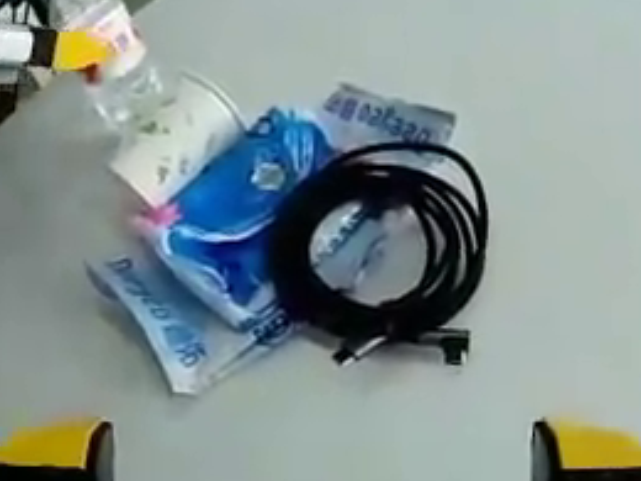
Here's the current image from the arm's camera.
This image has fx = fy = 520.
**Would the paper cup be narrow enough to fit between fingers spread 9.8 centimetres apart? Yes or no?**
yes

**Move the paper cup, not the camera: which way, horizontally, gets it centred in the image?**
right

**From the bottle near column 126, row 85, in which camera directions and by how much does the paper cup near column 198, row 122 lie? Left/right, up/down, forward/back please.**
7.5 centimetres right, 4.1 centimetres down and 7.1 centimetres back

